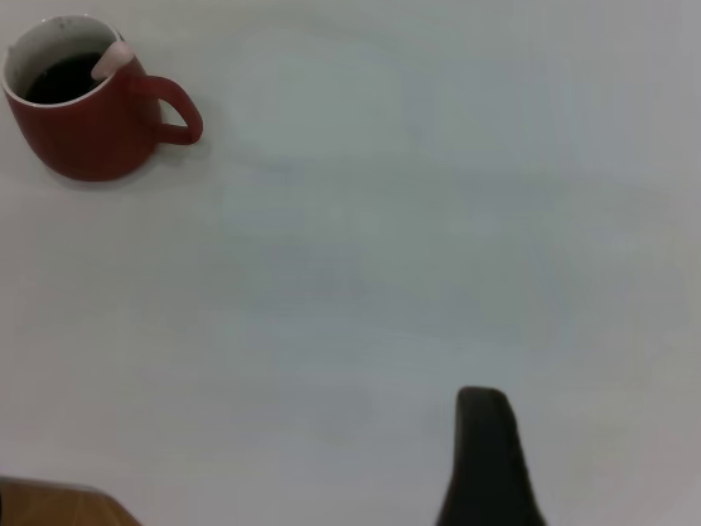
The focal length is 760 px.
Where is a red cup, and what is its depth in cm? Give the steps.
Location: (97, 135)
Edges: (21, 127), (143, 70)
Apparent size = √((143 - 21)² + (127 - 70)²) = 135 px
True size ≈ 8.9 cm
Depth = focal length · true size / apparent size = 760 · 8.9 / 135 = 50.1 cm
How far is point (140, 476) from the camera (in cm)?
46.6
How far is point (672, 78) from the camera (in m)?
0.61
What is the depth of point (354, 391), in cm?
48.9
